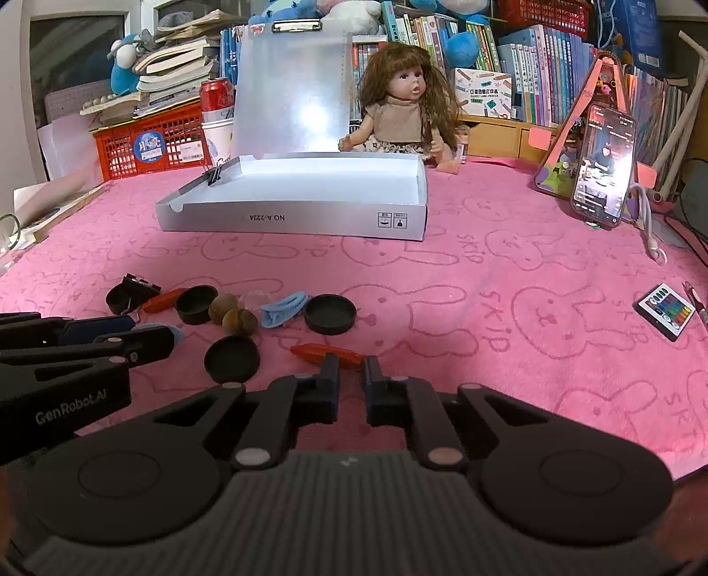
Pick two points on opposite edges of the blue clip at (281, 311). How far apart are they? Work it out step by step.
Actual span ≈ 3.4 cm
Opposite edges: (260, 320), (308, 301)
Span in pixels = √((308 - 260)² + (320 - 301)²) = 52 px
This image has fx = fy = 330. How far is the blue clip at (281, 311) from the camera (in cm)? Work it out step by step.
Depth = focal length × actual span / span in pixels = 330 × 3.4 / 52 = 21.6 cm
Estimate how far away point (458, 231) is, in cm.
31.7
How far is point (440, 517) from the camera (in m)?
0.040
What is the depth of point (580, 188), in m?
0.342
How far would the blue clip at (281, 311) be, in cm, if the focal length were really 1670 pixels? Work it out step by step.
Depth = focal length × actual span / span in pixels = 1670 × 3.4 / 52 = 109.2 cm
